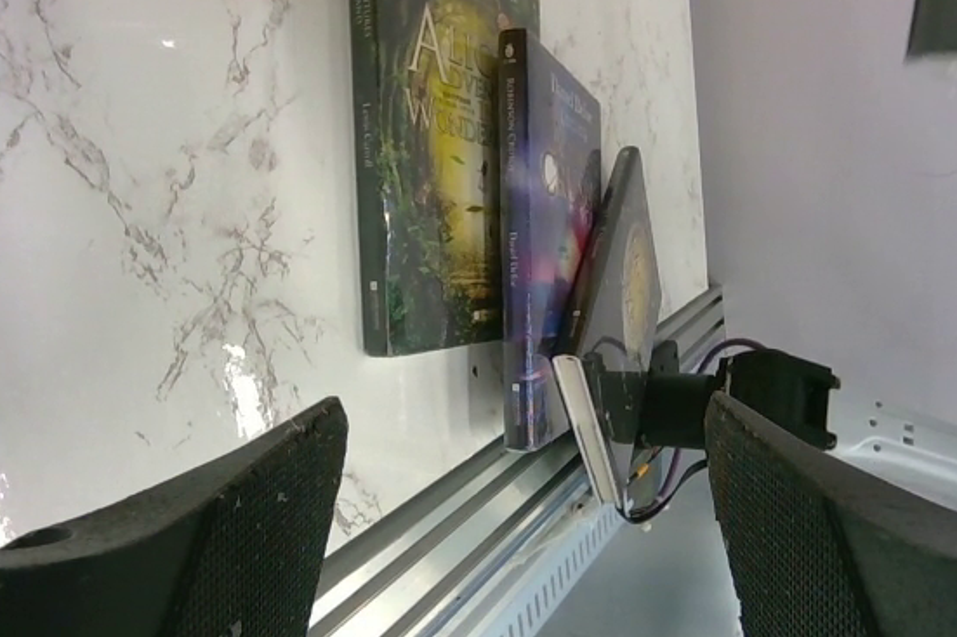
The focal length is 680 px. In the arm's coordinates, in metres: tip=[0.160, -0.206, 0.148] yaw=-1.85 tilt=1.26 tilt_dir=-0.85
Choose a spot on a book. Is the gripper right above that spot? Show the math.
Book: pixel (547, 113)
Spot straight below the gripper: (148, 393)
Error right in the picture ≈ 0.190 m
Error up in the picture ≈ 0.144 m
Picture right, in the arm's axes = (cos(yaw), sin(yaw)) = (cos(-1.85), sin(-1.85)) = (-0.276, -0.961)
Picture up, in the arm's axes = (-sin(yaw), cos(yaw)) = (0.961, -0.276)
Move = error right × picture right + error up × picture up = 0.190 × (-0.276, -0.961) + 0.144 × (0.961, -0.276) = (0.086, -0.222) m
Goal = tip + move = (0.160, -0.206) + (0.086, -0.222) = (0.246, -0.428) m
Distance to move = √(0.086² + (-0.222)²) = 0.238 m
Lined up (within 0.02 m)? 0.238 ≥ 0.02, so no
